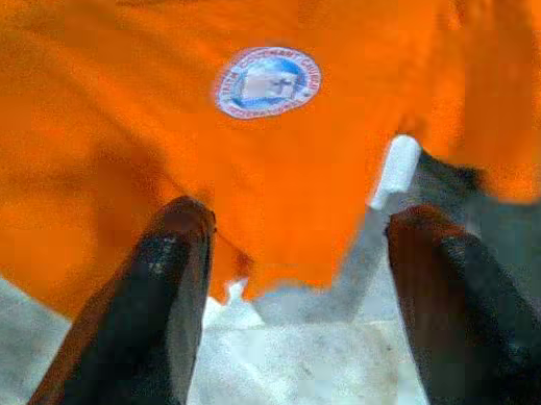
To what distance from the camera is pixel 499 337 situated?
60 mm

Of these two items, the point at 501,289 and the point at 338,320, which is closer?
the point at 501,289

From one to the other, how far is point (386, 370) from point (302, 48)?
2.340 feet

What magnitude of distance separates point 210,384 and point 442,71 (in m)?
0.66

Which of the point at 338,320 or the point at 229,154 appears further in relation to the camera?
the point at 338,320

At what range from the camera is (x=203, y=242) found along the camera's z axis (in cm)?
8.2

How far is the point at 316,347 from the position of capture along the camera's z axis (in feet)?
2.71

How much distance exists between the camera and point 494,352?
0.06m

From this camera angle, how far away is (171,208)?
0.305ft

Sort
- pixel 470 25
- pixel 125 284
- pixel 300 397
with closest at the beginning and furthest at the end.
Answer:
pixel 125 284 → pixel 470 25 → pixel 300 397

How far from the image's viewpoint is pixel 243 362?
0.79 meters

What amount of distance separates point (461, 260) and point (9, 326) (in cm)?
90.6

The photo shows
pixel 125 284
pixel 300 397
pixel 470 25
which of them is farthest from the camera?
pixel 300 397

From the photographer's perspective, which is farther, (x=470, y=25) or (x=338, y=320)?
(x=338, y=320)

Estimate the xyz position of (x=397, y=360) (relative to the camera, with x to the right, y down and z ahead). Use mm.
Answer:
(251, 312, 829)

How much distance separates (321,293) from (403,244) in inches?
32.49

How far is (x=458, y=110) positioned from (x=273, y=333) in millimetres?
608

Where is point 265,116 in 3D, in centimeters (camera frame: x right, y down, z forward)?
(-0.4, -6.6, 32.2)

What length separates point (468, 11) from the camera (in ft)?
0.96

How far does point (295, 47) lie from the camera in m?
0.28

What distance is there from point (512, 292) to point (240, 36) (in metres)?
0.23

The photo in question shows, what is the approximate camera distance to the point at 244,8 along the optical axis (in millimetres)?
237

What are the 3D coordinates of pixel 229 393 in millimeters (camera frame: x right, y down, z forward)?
(-73, 345, 757)
